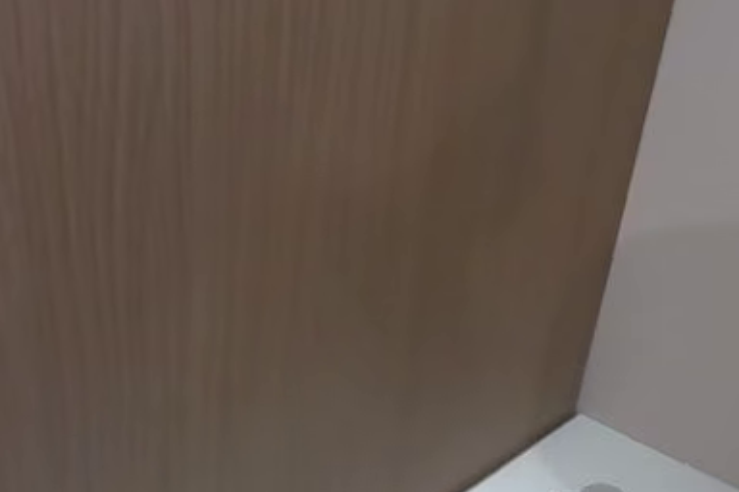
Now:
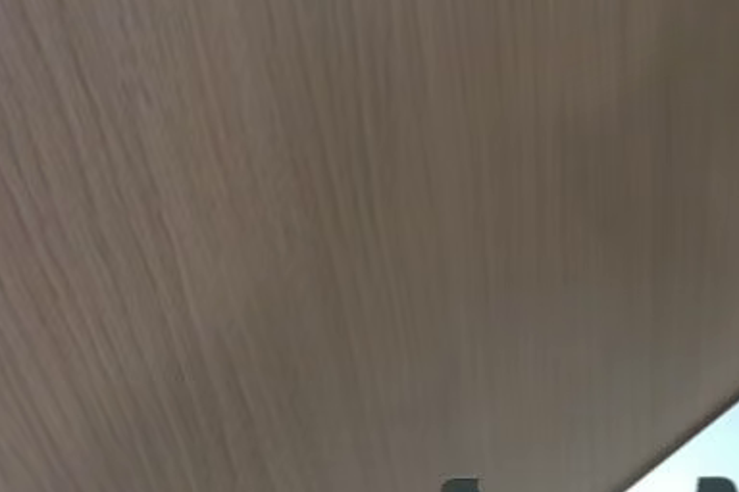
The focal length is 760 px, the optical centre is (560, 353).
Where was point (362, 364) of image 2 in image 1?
[85, 413]
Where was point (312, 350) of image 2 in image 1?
[26, 394]
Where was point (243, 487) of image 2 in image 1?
out of view
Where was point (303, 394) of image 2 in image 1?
[6, 442]
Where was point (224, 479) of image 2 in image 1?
out of view
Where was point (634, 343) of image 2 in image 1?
[385, 415]
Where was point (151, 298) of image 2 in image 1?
out of view
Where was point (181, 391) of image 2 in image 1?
out of view
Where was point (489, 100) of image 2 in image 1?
[262, 165]
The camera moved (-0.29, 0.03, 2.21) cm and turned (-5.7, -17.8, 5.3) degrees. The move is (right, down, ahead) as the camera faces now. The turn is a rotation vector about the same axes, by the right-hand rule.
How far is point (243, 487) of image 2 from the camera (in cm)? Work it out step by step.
Match in image 1: out of view, so can't triangulate
Depth by eye: about 31.8 cm
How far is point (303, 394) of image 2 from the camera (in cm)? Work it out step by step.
Match in image 1: (6, 442)
Lens distortion: too large to triangulate
Depth by eye: about 32.5 cm
